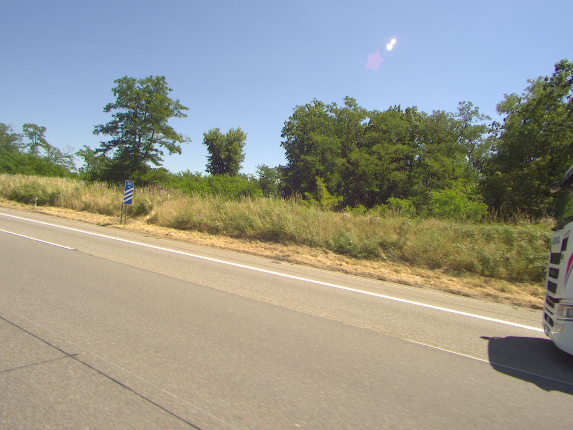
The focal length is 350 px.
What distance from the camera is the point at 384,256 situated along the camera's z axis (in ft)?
50.6

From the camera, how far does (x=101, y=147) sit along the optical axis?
4179 centimetres

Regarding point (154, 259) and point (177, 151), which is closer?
point (154, 259)

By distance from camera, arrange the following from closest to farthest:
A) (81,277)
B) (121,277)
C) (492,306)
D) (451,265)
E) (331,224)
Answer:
(81,277)
(121,277)
(492,306)
(451,265)
(331,224)

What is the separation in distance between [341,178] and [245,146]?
4194 cm

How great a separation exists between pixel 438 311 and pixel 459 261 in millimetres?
6298

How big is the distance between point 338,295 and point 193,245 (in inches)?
436

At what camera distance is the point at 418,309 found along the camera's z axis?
8445 mm

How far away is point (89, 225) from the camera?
22652mm

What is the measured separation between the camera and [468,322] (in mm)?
7618

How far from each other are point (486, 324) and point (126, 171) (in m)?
39.3

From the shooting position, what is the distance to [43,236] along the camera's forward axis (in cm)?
1314

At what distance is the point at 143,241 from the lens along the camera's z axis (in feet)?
55.0

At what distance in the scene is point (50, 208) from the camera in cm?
2909

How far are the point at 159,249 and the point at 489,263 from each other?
1286cm

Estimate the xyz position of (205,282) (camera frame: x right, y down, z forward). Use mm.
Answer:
(-1878, 1511, 8163)

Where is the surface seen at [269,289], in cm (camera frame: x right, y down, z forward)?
(-40, 171, 835)

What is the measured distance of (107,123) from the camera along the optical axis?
40.9 meters

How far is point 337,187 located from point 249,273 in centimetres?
3322

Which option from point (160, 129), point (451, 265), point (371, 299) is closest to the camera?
point (371, 299)

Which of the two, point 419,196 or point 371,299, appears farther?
point 419,196

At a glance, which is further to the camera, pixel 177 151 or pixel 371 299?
pixel 177 151

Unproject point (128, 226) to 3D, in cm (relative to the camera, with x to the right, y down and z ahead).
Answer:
(-1012, 72, 2246)
